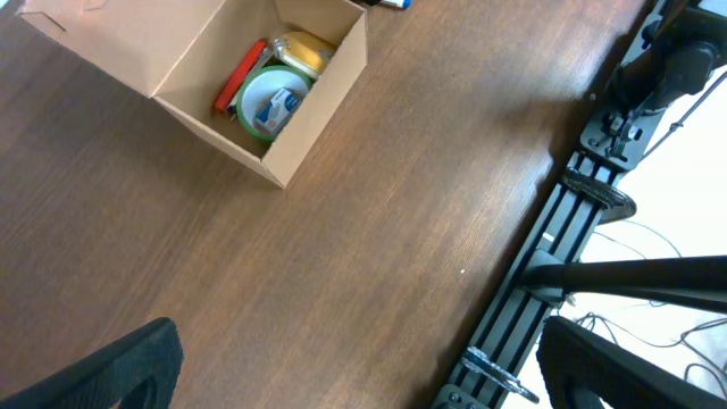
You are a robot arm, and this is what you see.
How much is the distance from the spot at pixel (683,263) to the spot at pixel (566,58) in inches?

approximately 13.8 inches

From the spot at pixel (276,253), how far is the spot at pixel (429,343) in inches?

approximately 7.9 inches

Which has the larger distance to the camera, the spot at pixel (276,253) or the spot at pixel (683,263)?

the spot at pixel (276,253)

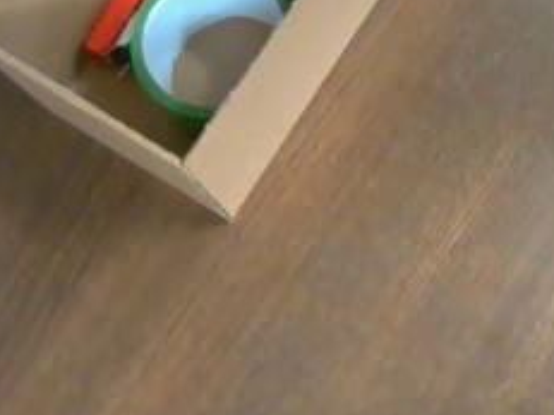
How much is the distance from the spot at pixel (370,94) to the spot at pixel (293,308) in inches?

approximately 5.2 inches

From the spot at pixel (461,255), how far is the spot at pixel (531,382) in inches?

approximately 3.1 inches

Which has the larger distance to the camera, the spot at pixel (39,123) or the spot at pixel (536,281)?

the spot at pixel (39,123)

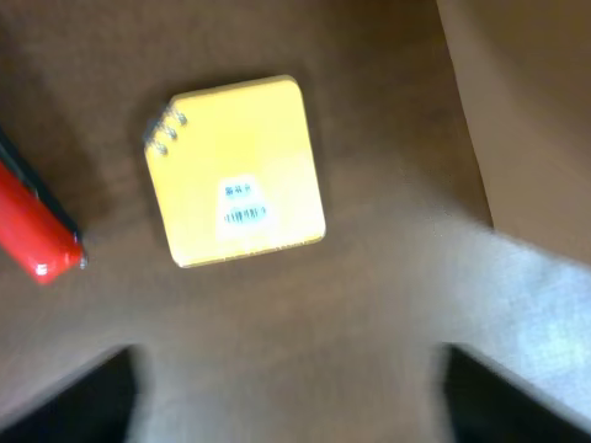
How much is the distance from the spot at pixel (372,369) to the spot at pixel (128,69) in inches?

approximately 8.4 inches

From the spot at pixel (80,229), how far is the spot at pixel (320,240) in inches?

approximately 5.1 inches

